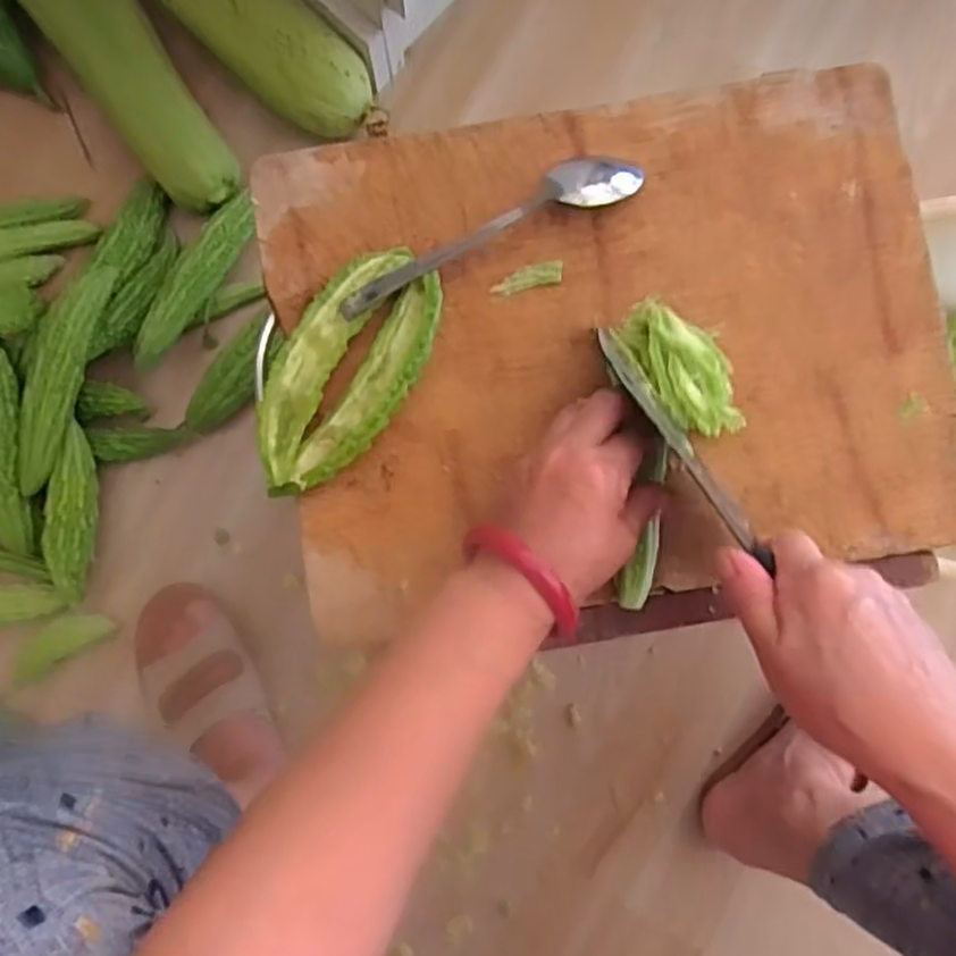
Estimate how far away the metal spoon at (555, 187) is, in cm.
46.3
